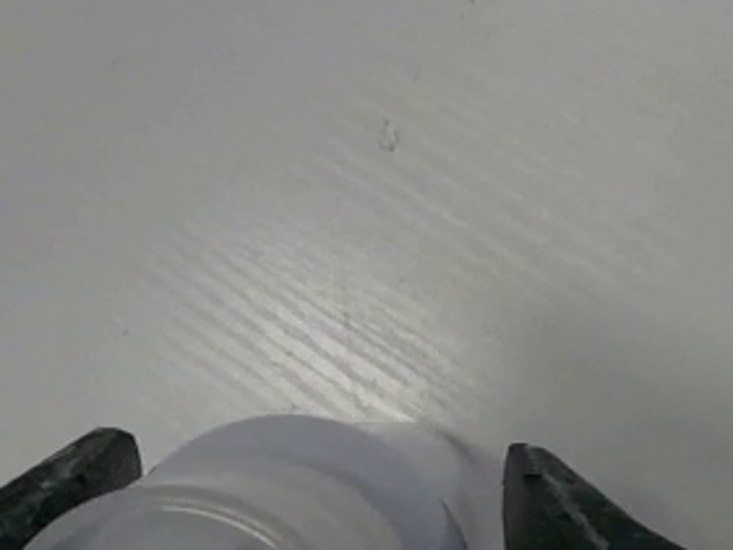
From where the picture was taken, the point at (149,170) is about 0.25 meters away.
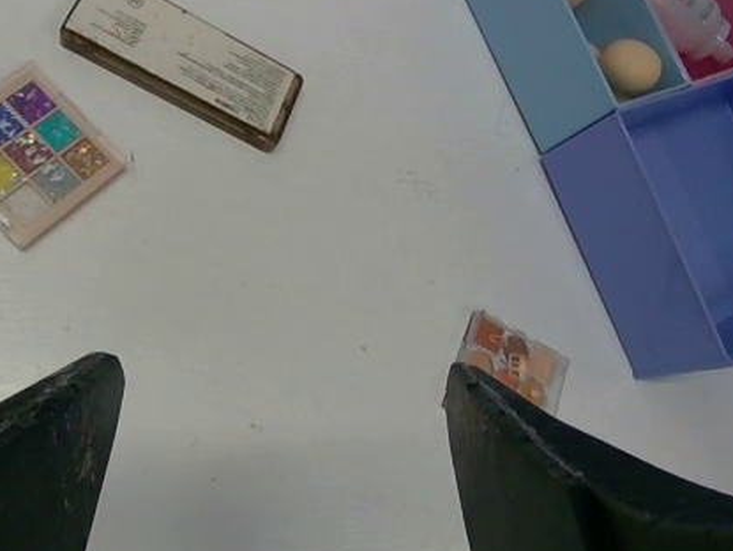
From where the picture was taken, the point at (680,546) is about 0.06 meters away.
